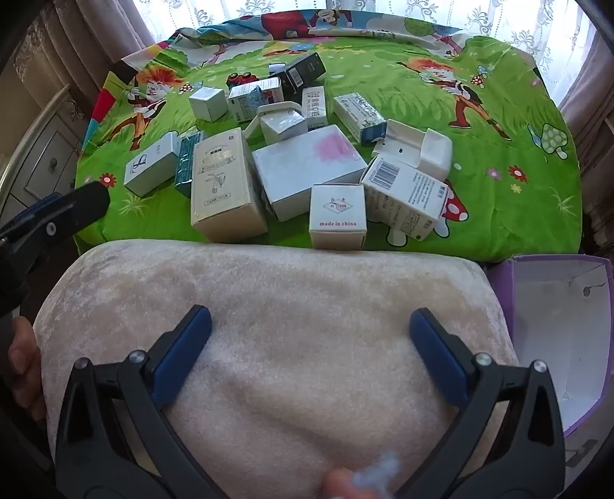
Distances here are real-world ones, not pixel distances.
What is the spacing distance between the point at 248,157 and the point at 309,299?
0.469 ft

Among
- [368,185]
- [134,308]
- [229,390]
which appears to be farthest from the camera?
[368,185]

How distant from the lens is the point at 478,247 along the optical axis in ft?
0.604

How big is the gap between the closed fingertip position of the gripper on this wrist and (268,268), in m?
0.032

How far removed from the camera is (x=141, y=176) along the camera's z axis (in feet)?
0.747

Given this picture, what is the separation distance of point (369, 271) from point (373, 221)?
81mm

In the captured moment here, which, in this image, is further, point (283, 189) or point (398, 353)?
point (283, 189)

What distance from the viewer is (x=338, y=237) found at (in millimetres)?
166

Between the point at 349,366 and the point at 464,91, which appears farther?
the point at 464,91

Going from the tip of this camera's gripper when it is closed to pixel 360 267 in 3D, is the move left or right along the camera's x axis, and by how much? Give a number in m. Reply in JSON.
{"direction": "right", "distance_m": 0.029}

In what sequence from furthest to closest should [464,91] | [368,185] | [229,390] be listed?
1. [464,91]
2. [368,185]
3. [229,390]

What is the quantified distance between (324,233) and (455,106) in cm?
30.9

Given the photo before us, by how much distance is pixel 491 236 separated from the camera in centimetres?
18.5

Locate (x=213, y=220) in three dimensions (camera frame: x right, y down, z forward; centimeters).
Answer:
(-7.4, -1.4, 17.0)

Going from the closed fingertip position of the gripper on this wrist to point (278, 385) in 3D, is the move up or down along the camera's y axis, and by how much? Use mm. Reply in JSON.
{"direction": "down", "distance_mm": 23}

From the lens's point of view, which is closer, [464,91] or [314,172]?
[314,172]

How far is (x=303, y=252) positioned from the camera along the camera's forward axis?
156mm

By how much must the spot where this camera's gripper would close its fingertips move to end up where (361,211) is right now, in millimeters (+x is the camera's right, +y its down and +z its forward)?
(35, -56, 35)

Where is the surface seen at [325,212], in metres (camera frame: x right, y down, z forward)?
(0.010, -0.019, 0.167)

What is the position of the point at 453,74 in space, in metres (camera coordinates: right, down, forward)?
(0.284, -0.329, 0.319)

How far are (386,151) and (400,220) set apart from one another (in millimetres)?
94

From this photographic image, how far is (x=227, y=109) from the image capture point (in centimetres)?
29.5

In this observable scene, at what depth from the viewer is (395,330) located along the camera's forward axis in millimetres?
105

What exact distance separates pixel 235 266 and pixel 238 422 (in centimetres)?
8.6

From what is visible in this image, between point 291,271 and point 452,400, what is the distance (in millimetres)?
104

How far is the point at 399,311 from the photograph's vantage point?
0.370 ft

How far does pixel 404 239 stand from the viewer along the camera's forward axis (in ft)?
0.637
